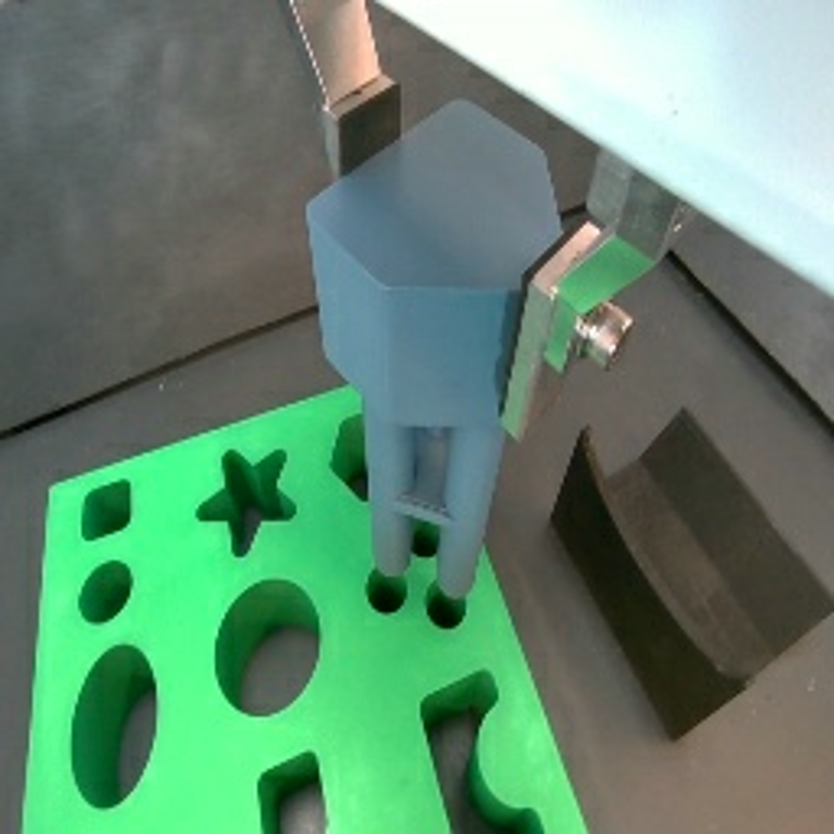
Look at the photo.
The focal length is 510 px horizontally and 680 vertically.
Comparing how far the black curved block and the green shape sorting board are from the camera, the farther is the black curved block.
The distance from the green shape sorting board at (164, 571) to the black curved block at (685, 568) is 31.4 centimeters.
